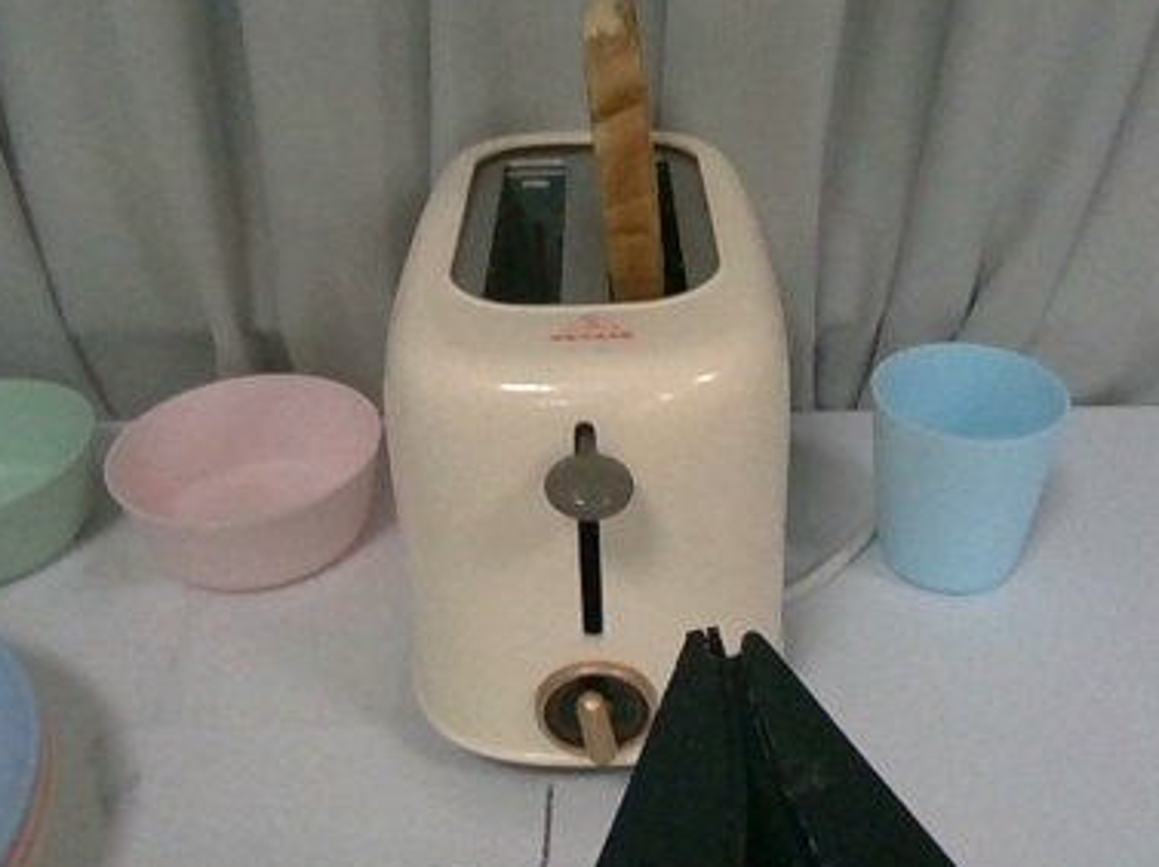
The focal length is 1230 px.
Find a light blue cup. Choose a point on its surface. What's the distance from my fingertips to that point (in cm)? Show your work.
Where the fingertips would meet: at (673, 655), depth ~ 10.0 cm
Light blue cup: at (954, 521), depth ~ 47.4 cm
Forward = object depth - fingertip depth = 47.4 - 10.0 = 37.4 cm
Right of the fingertips ~ 13.8 cm
Down from the fingertips ~ 3.2 cm
Distance = sqrt(forward**2 + right**2 + down**2) = sqrt(37.4**2 + 13.8**2 + 3.2**2) = 40.0 cm
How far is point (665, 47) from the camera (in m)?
0.504
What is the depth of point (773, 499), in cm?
38.1
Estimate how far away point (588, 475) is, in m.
0.338
